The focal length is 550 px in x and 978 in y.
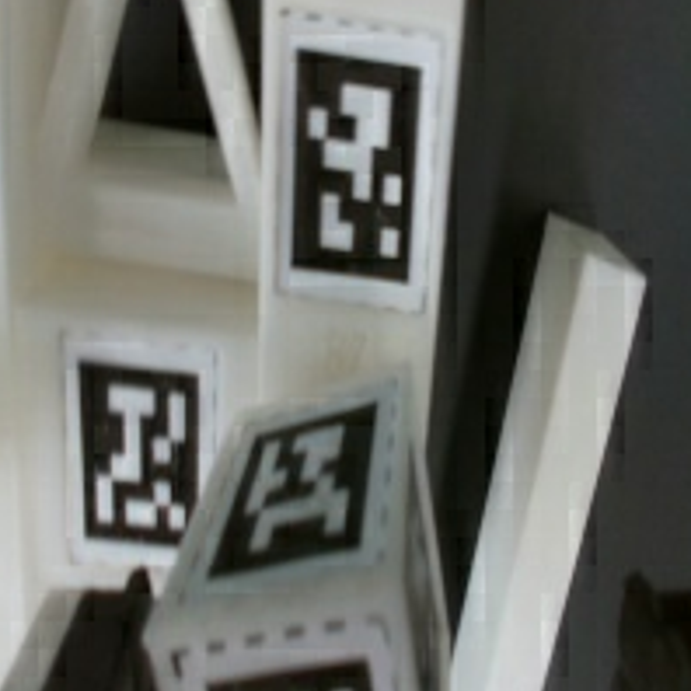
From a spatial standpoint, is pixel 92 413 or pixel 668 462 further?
pixel 668 462

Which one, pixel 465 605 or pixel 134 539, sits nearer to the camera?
pixel 134 539

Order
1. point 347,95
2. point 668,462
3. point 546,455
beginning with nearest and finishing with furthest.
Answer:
point 347,95
point 546,455
point 668,462

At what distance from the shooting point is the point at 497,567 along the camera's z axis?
20.2cm

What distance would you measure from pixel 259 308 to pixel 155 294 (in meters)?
0.019

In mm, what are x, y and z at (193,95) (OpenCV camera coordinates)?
(-50, -46, 181)

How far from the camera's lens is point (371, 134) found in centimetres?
8.6

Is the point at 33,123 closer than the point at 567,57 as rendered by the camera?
Yes

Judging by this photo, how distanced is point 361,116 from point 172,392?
0.041 m

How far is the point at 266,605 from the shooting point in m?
0.063

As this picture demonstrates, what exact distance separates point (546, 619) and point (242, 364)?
0.466 ft

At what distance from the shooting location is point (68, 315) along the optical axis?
0.091 meters

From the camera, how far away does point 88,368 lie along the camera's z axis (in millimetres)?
93

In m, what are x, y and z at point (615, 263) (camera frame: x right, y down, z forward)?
(0.083, -0.014, 0.169)

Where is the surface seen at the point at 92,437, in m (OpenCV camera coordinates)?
(-0.044, 0.009, 0.096)

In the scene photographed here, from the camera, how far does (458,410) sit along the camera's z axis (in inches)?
8.19

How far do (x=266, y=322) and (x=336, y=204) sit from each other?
0.053 ft

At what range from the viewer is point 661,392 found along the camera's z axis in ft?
0.691

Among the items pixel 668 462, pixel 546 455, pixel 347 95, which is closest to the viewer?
pixel 347 95

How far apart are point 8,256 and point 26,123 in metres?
0.013

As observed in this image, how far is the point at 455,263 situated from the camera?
19.7 cm

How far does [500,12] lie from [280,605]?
15.3 cm

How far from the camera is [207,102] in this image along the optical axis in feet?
0.597
